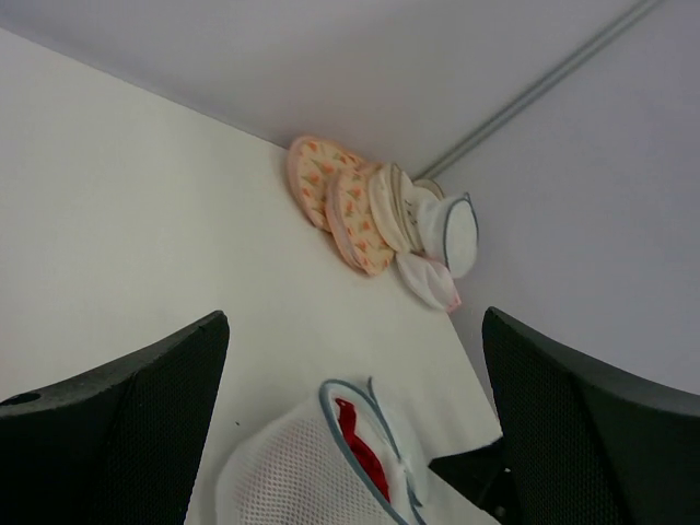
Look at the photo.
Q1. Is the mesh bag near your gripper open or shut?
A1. The mesh bag is open.

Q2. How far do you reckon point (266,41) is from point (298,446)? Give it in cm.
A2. 54cm

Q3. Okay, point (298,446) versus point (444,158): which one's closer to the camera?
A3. Point (298,446)

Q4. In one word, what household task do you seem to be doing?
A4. Laundry

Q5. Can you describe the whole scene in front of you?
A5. My two dark gripper fingers are over a plain white surface, with a white mesh bag with grey-blue trim between them and something red showing inside it. Farther back, by the pale walls, is a cluster of soft-looking items in peach with a leafy pattern, cream and white.

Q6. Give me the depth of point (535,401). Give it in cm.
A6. 10cm

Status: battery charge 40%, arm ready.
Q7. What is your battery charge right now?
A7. It is 40%.

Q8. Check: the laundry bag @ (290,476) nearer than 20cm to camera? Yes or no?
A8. No

